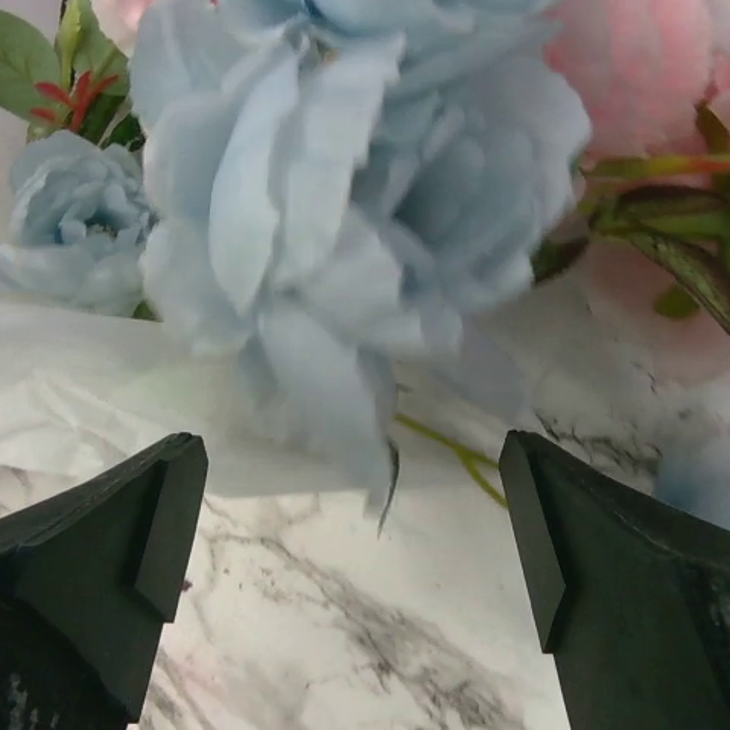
In the approach direction, what's the distance between the fingertips and the pale blue rose @ (82,175)? Report lengths in millimeters. Tell me briefly. Answer: Roughly 71 mm.
Distance the end effector must still advance to draw even with the pink artificial rose @ (686,350)? Report lengths in millimeters. Tell me briefly. Answer: The pink artificial rose @ (686,350): 31 mm.
How far is the pale blue rose @ (82,175) displaced sideways from the gripper fingers? Report lengths in millimeters. Tell me briefly. Answer: Should be 78 mm to the left.
Is the pink artificial rose @ (686,350) on the gripper's right or left side? Answer in a sentence. Answer: It's right for the pink artificial rose @ (686,350).
